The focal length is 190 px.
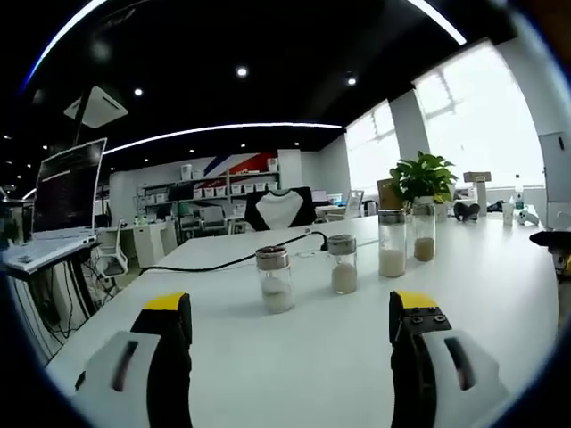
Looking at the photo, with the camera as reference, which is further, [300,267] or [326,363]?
[300,267]

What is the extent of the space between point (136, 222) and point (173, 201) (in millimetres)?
893

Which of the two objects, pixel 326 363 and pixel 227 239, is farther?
pixel 227 239

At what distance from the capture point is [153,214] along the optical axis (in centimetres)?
412.3

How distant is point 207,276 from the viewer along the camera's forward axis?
1.239 feet

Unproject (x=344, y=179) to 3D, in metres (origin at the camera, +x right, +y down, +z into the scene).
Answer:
(1.321, -0.835, 4.513)

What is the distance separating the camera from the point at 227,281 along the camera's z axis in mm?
356

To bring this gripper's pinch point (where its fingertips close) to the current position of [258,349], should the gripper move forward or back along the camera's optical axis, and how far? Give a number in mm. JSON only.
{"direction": "forward", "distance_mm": 34}

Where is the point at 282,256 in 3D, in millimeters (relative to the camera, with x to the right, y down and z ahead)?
(-12, 55, 235)

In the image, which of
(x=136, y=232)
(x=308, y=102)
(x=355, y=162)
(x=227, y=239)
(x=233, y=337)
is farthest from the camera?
(x=355, y=162)

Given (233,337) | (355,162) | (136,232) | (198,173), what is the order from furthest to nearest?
(198,173) > (355,162) > (136,232) > (233,337)

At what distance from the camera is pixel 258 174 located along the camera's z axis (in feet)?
16.240

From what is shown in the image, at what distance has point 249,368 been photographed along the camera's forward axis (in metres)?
0.127

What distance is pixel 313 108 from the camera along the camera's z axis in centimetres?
359.4

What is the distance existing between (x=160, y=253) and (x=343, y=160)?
4.496m

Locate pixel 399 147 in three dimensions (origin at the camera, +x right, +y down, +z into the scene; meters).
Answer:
(1.787, -1.091, 2.620)

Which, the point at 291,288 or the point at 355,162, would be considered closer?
the point at 291,288

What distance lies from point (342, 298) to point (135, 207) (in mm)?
5752

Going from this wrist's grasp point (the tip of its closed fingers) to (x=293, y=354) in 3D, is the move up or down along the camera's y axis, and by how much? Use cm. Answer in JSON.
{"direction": "down", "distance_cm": 9.0}

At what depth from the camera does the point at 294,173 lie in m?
5.271

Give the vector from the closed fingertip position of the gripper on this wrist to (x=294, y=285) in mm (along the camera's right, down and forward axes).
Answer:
(8, 80, 194)

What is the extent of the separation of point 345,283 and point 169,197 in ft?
12.538

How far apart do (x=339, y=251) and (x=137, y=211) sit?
5.700 metres

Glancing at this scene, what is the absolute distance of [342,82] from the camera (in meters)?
2.641

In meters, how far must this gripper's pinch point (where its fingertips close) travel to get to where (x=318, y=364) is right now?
0.094

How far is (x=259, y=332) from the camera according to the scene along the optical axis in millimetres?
189

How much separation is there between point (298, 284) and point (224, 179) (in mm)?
4931
